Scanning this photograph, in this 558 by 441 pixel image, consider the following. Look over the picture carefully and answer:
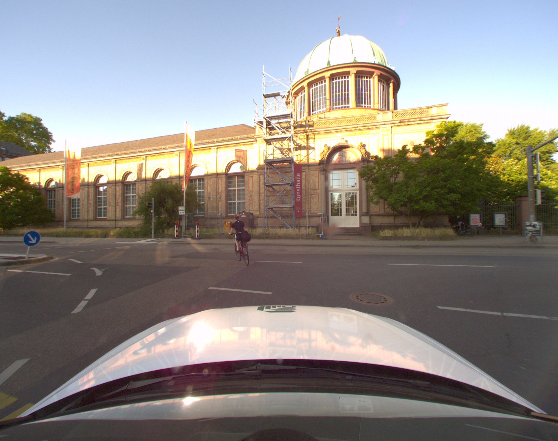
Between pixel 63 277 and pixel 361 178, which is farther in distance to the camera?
pixel 361 178

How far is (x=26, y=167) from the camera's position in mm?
33575

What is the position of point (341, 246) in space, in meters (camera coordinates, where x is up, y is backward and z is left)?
(-1.60, -14.63, -3.88)

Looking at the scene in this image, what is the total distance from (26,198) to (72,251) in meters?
25.2

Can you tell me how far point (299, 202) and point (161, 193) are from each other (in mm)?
12239

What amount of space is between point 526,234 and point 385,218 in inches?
327

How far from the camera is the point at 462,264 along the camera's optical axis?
786cm

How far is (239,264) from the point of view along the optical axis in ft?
26.2

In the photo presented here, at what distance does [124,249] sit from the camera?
43.7ft

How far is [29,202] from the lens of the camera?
1101 inches

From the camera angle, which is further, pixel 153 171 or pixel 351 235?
pixel 153 171

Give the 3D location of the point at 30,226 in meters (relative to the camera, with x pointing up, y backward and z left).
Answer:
(-0.71, -28.72, 31.16)

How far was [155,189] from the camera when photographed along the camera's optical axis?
20.5 m

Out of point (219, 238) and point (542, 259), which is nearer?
point (542, 259)

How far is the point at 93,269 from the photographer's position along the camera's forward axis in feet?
23.7

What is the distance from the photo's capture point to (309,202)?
72.1 ft

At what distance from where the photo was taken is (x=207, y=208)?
25.7 metres

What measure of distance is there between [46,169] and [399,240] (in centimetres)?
4597

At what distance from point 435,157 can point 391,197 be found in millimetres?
4296

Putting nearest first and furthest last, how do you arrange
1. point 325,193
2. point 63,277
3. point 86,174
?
point 63,277, point 325,193, point 86,174

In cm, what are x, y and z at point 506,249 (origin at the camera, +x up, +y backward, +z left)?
(-147, -1260, -1190)

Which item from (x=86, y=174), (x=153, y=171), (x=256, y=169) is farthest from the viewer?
(x=86, y=174)

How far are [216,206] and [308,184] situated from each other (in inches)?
405
